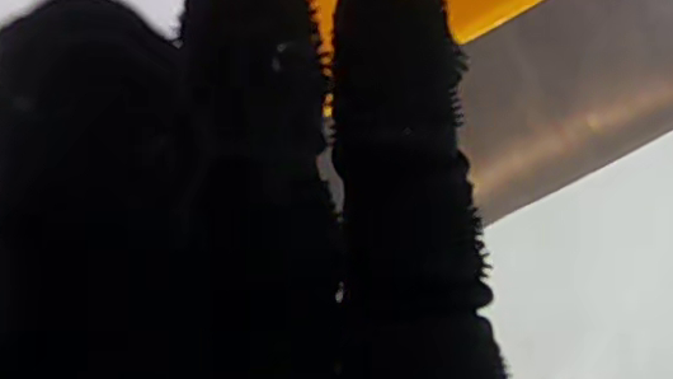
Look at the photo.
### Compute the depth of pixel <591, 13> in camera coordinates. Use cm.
53.9

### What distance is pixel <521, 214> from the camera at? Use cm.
53.5

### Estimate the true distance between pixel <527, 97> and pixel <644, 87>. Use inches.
3.4

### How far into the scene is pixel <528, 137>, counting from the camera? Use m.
0.532

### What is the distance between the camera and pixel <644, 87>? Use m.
0.543

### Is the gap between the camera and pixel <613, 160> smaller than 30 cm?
no

